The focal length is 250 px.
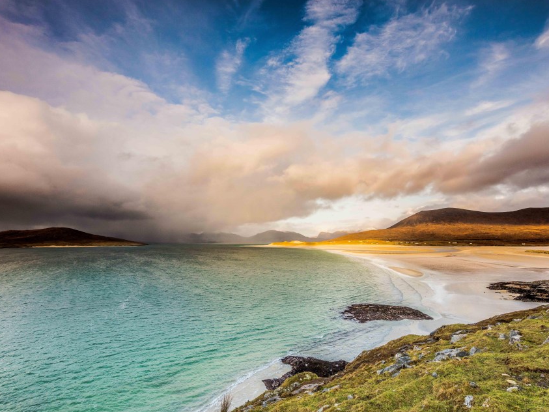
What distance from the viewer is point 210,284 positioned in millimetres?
49803

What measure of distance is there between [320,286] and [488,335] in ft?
116

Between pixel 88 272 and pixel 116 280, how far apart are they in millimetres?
21757

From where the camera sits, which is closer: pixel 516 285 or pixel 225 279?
pixel 516 285

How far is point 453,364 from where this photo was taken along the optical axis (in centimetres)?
1021

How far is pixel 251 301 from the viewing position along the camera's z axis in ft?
118

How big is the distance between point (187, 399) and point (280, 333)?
11.3m

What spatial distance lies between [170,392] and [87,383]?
629 centimetres

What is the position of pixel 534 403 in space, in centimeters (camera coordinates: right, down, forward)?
(743, 567, 701)

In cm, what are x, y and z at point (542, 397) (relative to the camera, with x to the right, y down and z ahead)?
(771, 558, 707)

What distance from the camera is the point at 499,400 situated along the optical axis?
7224 millimetres

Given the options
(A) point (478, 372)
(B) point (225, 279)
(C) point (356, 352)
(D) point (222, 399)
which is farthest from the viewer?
(B) point (225, 279)

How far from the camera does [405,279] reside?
5112 cm

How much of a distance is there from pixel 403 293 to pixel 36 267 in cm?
10502

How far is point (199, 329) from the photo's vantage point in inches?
1007

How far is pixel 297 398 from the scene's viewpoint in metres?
10.9

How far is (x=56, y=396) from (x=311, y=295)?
3148cm

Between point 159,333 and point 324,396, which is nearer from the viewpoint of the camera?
point 324,396

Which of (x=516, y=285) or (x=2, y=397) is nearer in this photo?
(x=2, y=397)

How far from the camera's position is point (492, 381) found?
8.49 meters

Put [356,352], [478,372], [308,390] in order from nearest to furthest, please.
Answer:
[478,372]
[308,390]
[356,352]

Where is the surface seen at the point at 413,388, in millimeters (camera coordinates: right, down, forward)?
(5095, 6751, 8987)

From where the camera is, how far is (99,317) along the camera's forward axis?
2963 centimetres
